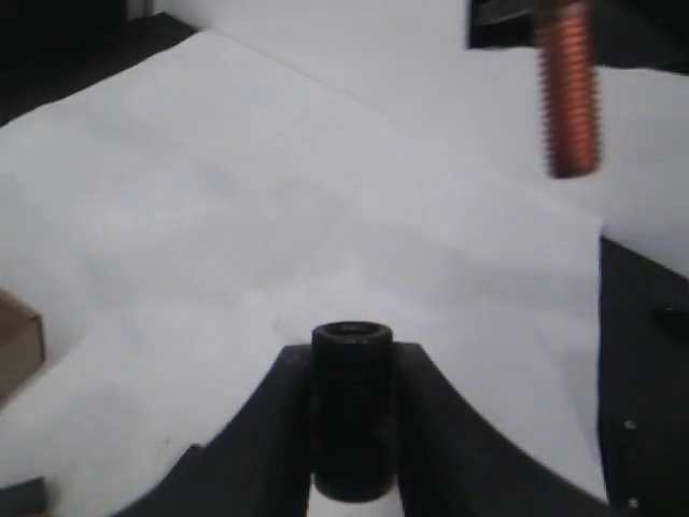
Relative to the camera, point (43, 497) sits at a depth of 30 cm.
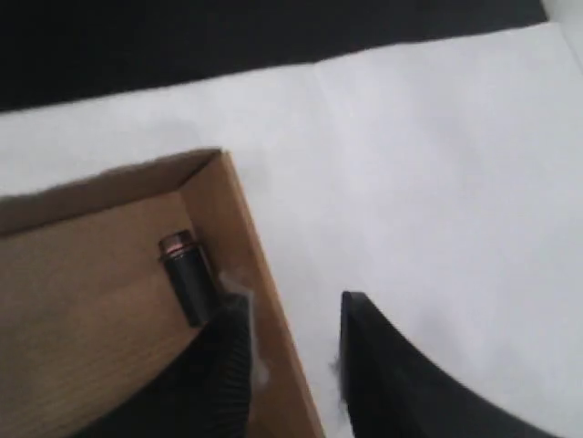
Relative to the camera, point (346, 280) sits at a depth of 25 cm.
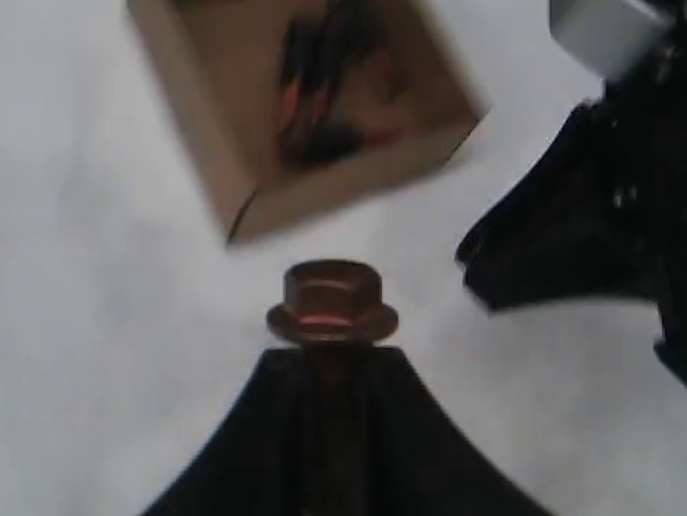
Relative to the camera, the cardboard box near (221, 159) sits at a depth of 37 cm.
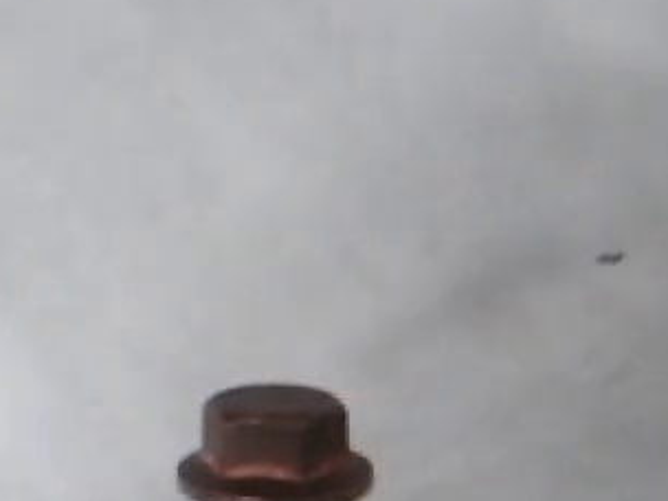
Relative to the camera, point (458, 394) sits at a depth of 19 cm.
